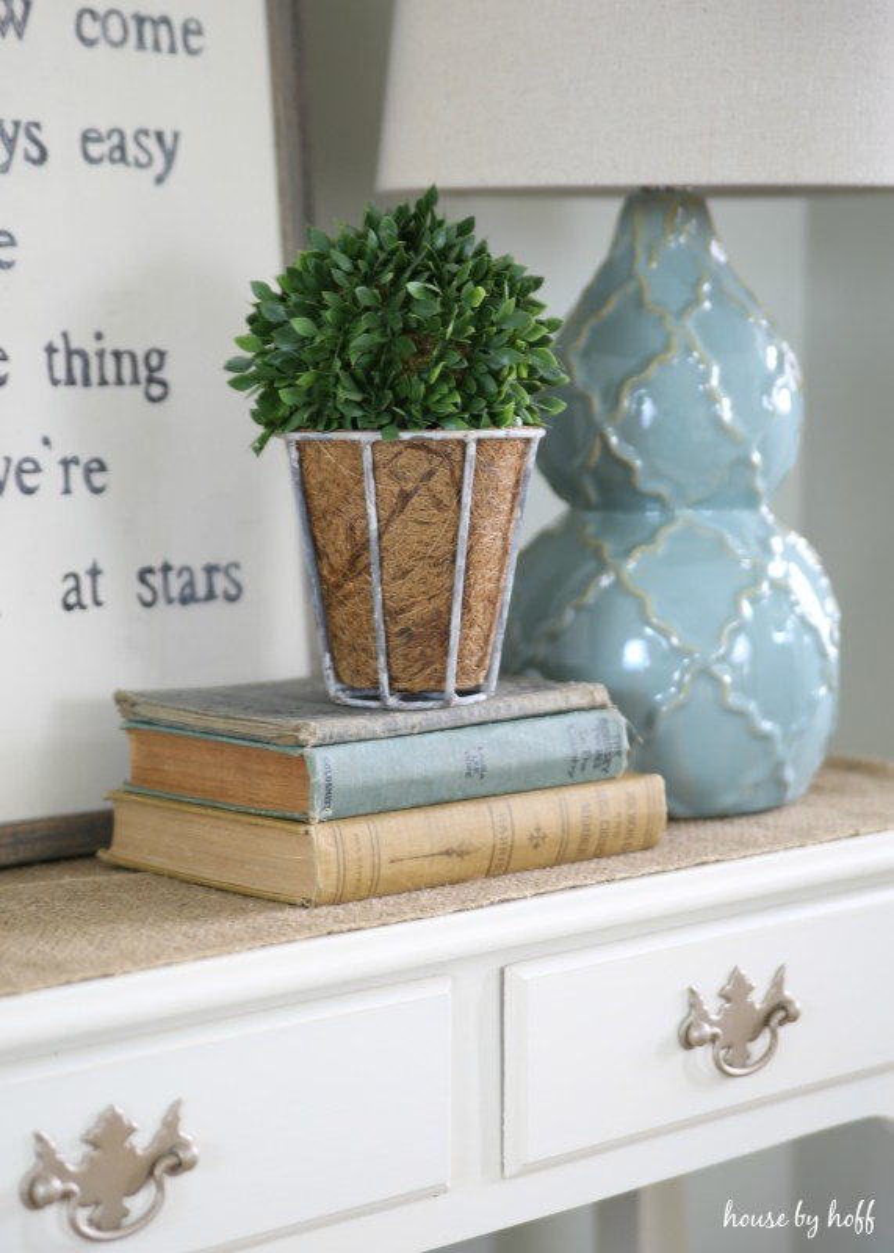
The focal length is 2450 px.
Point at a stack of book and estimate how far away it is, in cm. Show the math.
Position in the image: (373, 787)
Opposite edges: (115, 791), (659, 782)
Size in pixels = sqrt((659 - 115)^2 + (791 - 782)^2) = 544 px
Actual size ≈ 23.3 cm
Distance from the camera = focal length * actual size / size in pixels = 2450 * 23.3 / 544 = 104.9 cm
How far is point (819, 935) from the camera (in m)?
1.14
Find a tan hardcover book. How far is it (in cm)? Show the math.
Position in the image: (385, 840)
Opposite edges: (99, 854), (663, 826)
Size in pixels = sqrt((663 - 99)^2 + (854 - 826)^2) = 565 px
Actual size ≈ 24.1 cm
Distance from the camera = focal length * actual size / size in pixels = 2450 * 24.1 / 565 = 104.5 cm
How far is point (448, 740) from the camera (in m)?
1.05
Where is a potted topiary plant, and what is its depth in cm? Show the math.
Position in the image: (404, 442)
Opposite edges: (390, 212), (418, 700)
Size in pixels = sqrt((418 - 390)^2 + (700 - 212)^2) = 489 px
Actual size ≈ 20.8 cm
Distance from the camera = focal length * actual size / size in pixels = 2450 * 20.8 / 489 = 104.2 cm
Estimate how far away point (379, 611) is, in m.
1.05
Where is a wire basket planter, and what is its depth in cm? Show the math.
Position in the image: (412, 559)
Opposite edges: (403, 707), (418, 434)
Size in pixels = sqrt((418 - 403)^2 + (707 - 434)^2) = 273 px
Actual size ≈ 11.7 cm
Distance from the camera = focal length * actual size / size in pixels = 2450 * 11.7 / 273 = 105.0 cm
